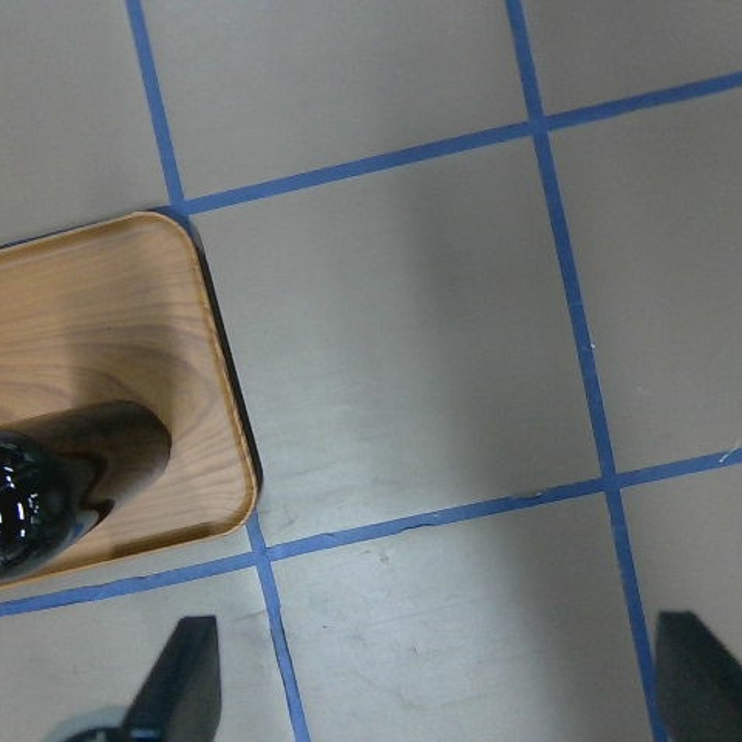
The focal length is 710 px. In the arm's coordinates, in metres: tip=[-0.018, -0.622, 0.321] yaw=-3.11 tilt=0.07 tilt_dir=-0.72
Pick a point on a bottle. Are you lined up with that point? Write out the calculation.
Bottle: pixel (10, 493)
Spot straight below the gripper: (419, 430)
Offset right in the picture ~ -0.182 m
Offset up in the picture ~ -0.003 m
Picture right, in the arm's axes = (cos(yaw), sin(yaw)) = (cos(-3.11), sin(-3.11)) = (-1.000, -0.032)
Picture up, in the arm's axes = (-sin(yaw), cos(yaw)) = (0.032, -1.000)
Move = offset right * picture right + offset up * picture up = -0.182 * (-1.000, -0.032) + (-0.003) * (0.032, -1.000) = (0.182, 0.009) m
Target = tip + move = (-0.018, -0.622) + (0.182, 0.009) = (0.164, -0.613) m
Length of the move = sqrt(0.182**2 + 0.009**2) = 0.182 m
Lined up (within 0.02 m)? 0.182 >= 0.02, so no
